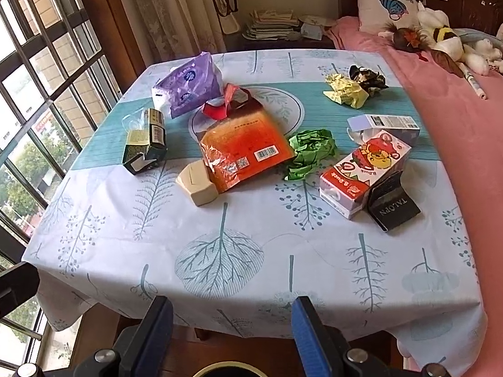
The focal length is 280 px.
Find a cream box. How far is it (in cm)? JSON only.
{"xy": [197, 181], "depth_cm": 35.3}
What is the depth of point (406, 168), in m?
0.339
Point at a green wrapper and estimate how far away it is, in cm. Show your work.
Position in the image: (310, 150)
Endpoints: (293, 135), (317, 168)
Size in the image = sqrt((317 - 293)**2 + (168 - 135)**2) = 41 px
True size ~ 5.2 cm
Distance = focal length * true size / size in the image = 280 * 5.2 / 41 = 35.5 cm
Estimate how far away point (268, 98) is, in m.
0.486
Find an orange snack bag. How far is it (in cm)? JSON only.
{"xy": [244, 150], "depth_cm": 36.2}
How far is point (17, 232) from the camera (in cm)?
61.0
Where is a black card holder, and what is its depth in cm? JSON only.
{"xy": [395, 209], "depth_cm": 29.8}
